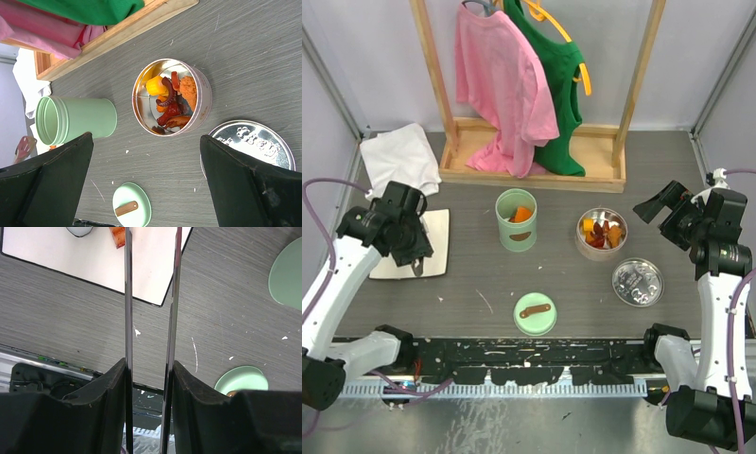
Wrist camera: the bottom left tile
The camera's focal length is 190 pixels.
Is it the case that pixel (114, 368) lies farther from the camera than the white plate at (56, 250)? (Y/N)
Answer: N
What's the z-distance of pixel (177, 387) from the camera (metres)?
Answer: 0.097
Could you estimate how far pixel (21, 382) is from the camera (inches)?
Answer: 12.7
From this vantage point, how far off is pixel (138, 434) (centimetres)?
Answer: 42.7
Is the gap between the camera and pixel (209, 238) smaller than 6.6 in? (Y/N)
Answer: N
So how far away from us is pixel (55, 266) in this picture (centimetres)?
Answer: 23.6
